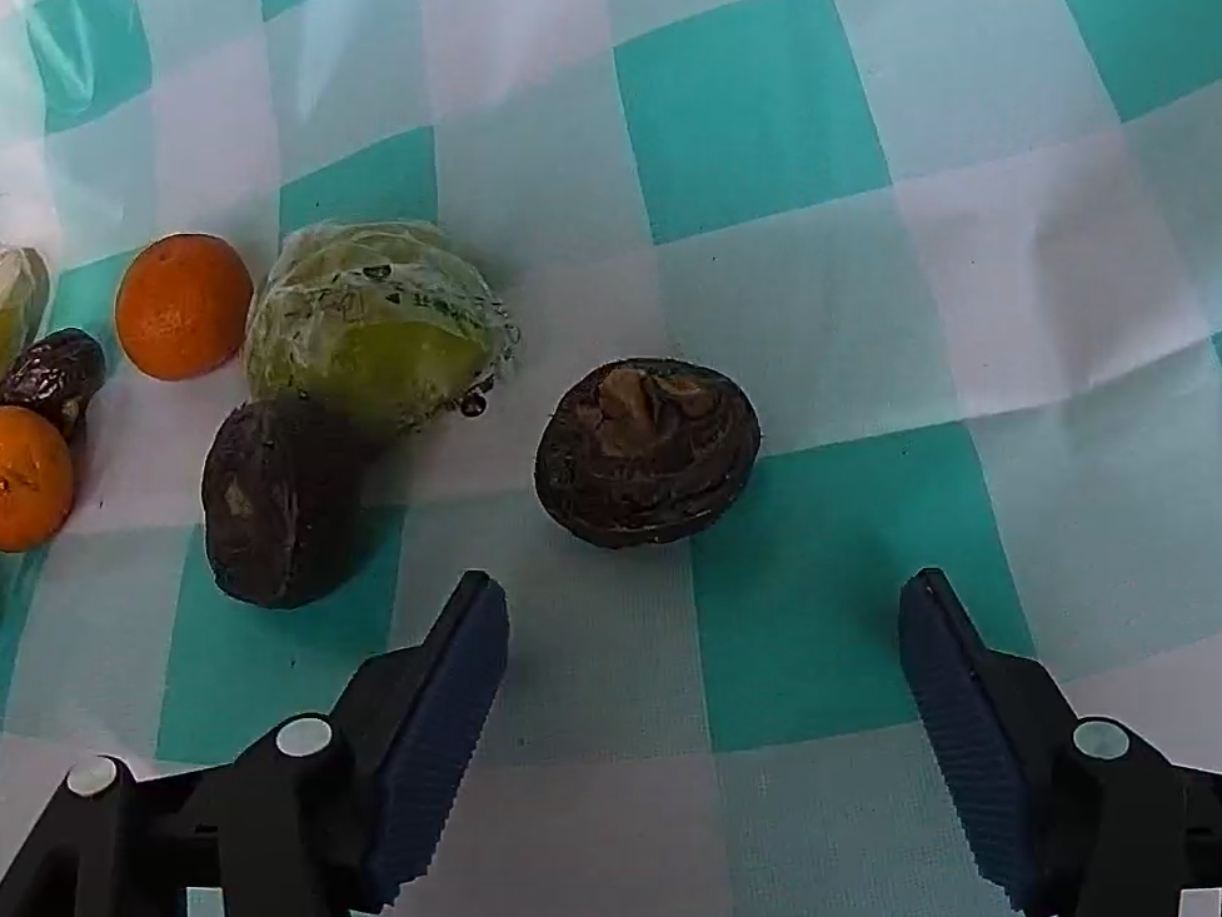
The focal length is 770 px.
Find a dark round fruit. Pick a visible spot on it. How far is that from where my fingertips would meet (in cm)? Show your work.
Where the fingertips would meet: pixel (710, 609), depth ≈ 12.9 cm
Dark round fruit: pixel (649, 453), depth ≈ 12.9 cm
Ahead = object depth − fingertip depth = 12.9 − 12.9 = 0.0 cm
Right of the fingertips ≈ -1.0 cm
Down from the fingertips ≈ -2.7 cm
Distance = √(ahead² + right² + down²) = √(0.0² + (-1.0)² + (-2.7)²) = 2.9 cm
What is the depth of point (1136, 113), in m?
0.15
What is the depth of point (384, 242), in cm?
15.3
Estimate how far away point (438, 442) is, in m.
0.16
